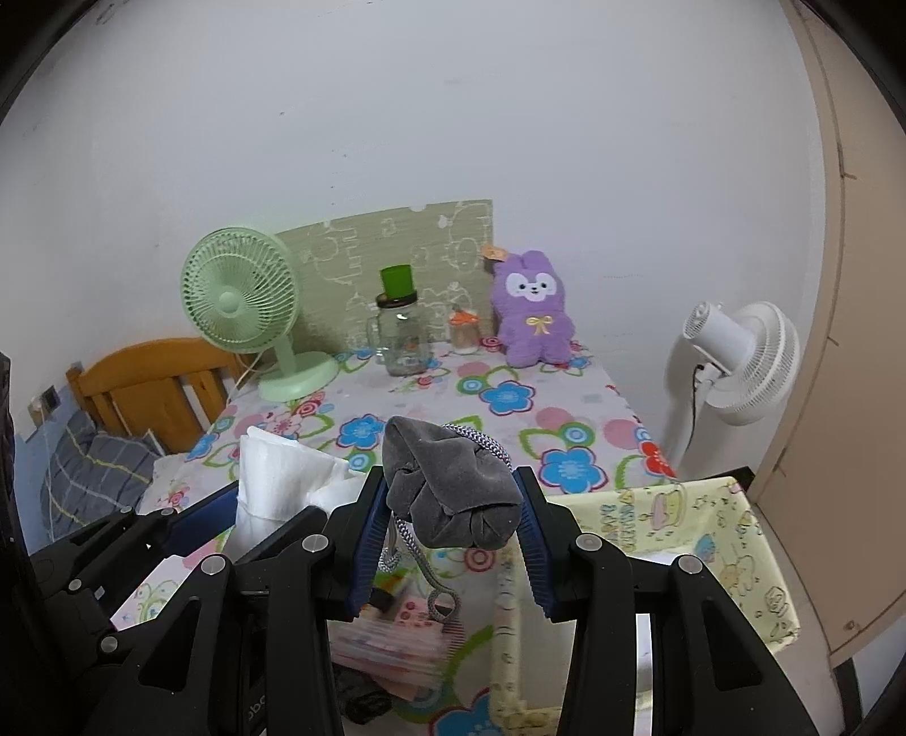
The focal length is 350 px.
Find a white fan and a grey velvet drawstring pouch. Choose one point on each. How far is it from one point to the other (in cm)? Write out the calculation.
White fan: pixel (743, 366), depth ≈ 52.7 cm
Grey velvet drawstring pouch: pixel (457, 494), depth ≈ 9.5 cm
Offset in the image plane ≈ 60.6 cm
Depth offset = 52.7 − 9.5 = 43.2 cm
Straight-line distance = √(offset in the image plane² + depth offset²) = √(60.6² + 43.2²) = 74.4 cm
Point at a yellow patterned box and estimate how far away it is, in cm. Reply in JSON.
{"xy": [706, 520], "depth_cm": 22.0}
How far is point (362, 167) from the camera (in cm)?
54.2
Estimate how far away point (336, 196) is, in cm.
57.0
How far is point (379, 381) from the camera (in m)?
0.604
